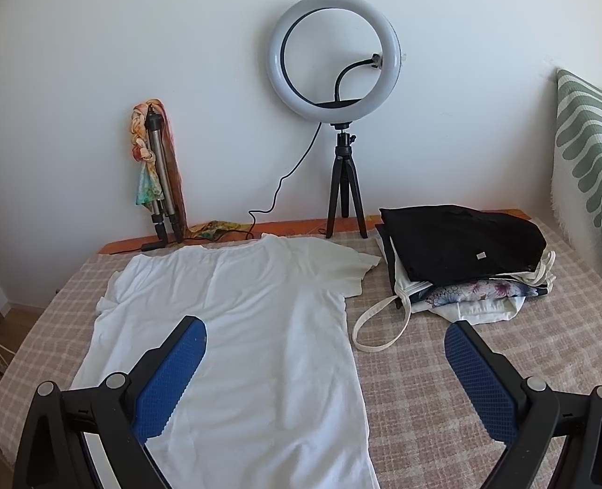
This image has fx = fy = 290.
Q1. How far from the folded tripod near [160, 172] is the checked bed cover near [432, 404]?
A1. Around 641 millimeters.

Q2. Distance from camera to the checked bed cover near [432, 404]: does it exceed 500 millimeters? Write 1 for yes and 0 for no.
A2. 0

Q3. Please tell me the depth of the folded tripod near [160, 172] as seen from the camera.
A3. Around 570 millimeters.

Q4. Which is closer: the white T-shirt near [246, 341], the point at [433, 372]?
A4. The point at [433, 372].

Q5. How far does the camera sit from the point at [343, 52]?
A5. Around 475 millimeters.

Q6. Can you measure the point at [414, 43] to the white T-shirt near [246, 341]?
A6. Around 625 millimeters.

